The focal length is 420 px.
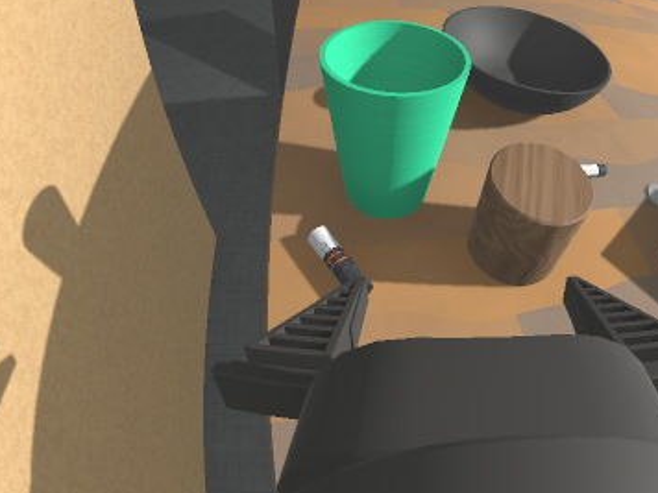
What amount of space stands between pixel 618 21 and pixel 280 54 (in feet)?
4.10

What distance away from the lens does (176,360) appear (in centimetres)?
88.2

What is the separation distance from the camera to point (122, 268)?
0.69 m

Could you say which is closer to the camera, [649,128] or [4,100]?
[649,128]

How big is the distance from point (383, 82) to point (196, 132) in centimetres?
147.0

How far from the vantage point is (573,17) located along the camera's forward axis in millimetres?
456

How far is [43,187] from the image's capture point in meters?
0.47

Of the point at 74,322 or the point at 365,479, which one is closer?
the point at 365,479

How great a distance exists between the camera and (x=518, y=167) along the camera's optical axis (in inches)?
8.14

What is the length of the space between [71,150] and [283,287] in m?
0.48

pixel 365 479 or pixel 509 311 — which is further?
pixel 509 311

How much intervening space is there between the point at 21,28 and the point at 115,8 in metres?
0.27

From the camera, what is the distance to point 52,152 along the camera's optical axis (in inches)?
19.16

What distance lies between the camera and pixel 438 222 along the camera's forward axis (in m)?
0.27

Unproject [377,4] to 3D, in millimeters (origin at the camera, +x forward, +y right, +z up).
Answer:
(468, 51, 308)

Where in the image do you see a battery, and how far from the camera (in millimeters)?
(335, 257), 245 millimeters

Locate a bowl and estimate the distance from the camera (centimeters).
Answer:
(527, 60), 36.6 centimeters

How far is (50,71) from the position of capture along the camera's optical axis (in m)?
0.46

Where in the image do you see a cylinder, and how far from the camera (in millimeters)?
[527,213], 189 millimeters

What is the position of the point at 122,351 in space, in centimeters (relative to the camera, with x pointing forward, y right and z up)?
(65.9, -36.3, -18.8)

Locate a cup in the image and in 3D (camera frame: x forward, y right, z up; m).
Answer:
(390, 124), at (0.196, 0.029, 0.060)
